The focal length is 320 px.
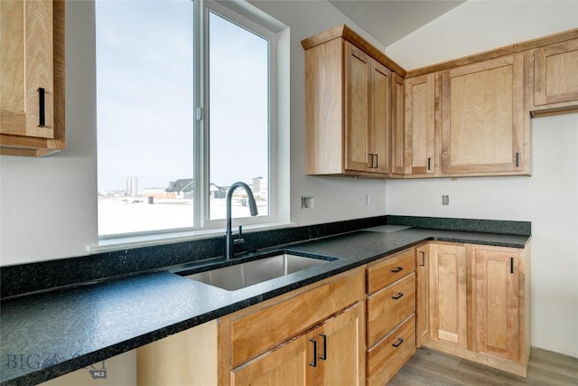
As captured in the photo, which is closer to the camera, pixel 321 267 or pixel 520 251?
pixel 321 267

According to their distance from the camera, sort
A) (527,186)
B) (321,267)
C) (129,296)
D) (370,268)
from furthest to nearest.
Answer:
(527,186)
(370,268)
(321,267)
(129,296)

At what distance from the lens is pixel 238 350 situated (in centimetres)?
109

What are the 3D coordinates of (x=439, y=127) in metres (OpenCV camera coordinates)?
(1.34, -0.58, 2.84)

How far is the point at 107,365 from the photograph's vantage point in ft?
4.43

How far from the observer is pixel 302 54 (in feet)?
7.76

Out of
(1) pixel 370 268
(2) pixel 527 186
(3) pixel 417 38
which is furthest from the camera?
(3) pixel 417 38

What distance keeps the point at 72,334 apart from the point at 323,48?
7.06 ft

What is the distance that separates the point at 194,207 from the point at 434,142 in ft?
7.18

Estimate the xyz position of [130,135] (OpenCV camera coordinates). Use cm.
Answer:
(-80, -29, 160)

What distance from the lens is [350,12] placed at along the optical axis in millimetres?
2809

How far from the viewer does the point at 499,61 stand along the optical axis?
2.53m

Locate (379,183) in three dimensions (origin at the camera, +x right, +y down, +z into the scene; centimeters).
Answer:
(96, -10, 338)

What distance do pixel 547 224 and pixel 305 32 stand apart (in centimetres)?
247

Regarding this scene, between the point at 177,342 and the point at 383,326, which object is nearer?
the point at 177,342

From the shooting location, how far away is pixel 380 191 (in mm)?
3400

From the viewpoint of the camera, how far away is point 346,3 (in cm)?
268

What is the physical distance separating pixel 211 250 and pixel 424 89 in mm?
2400

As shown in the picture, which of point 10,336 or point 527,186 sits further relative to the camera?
point 527,186

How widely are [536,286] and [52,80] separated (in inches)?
135

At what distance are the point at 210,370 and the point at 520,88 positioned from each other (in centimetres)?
284

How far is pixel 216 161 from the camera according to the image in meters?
1.97

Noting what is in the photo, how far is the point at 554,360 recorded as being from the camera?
2436 millimetres
